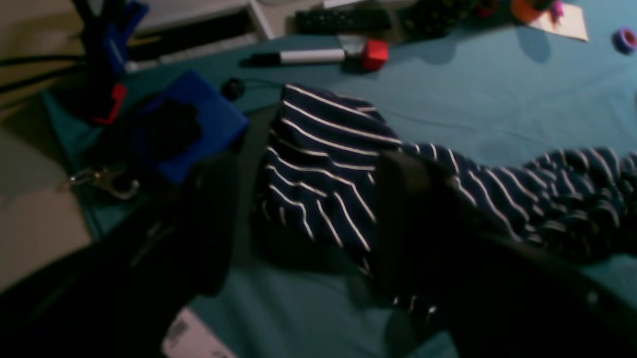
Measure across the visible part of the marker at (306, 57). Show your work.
Real size ~ 13.7 cm
Endpoints: (249, 60), (345, 55)
Apparent size = sqrt((345 - 249)**2 + (60 - 55)**2) = 96 px
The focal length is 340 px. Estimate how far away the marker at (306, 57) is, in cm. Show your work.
Distance = focal length * real size / apparent size = 340 * 13.7 / 96 = 48.5 cm
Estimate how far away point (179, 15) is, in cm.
46.2
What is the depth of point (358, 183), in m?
0.417
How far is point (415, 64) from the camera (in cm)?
52.7
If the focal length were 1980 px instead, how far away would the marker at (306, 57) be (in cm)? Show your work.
Distance = focal length * real size / apparent size = 1980 * 13.7 / 96 = 282.6 cm
